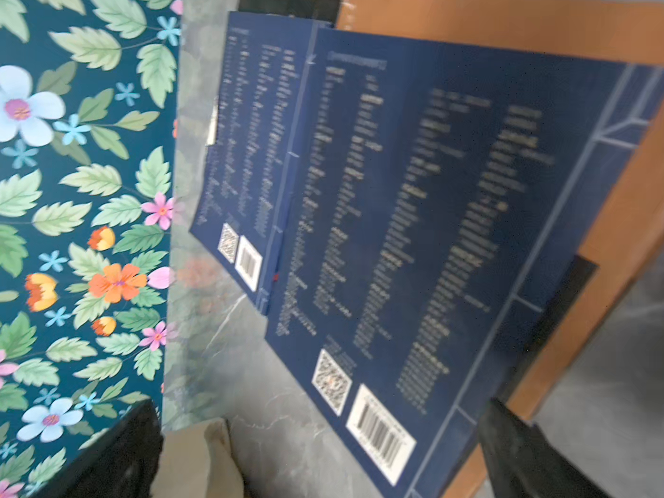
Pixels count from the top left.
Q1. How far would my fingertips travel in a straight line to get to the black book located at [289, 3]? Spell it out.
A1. twenty-two centimetres

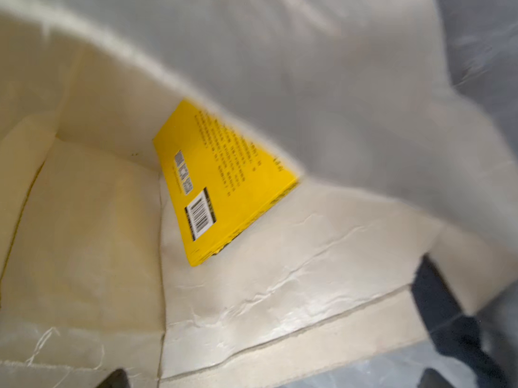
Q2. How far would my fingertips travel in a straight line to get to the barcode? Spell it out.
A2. nineteen centimetres

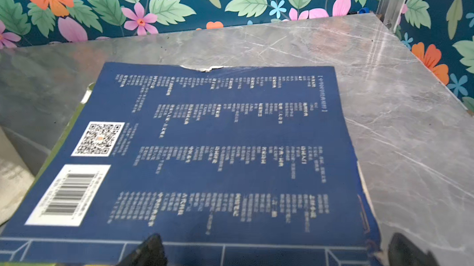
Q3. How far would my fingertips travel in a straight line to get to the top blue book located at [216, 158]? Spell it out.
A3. six centimetres

